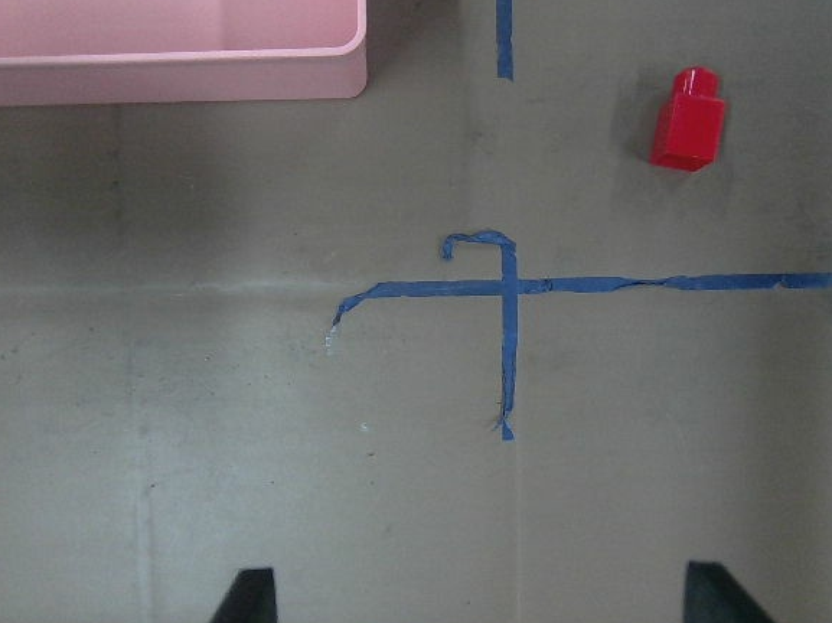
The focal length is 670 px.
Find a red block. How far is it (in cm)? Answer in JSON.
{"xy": [688, 133], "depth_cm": 40.6}
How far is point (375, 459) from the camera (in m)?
0.449
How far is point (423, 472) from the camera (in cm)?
45.0
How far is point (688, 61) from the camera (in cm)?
43.4
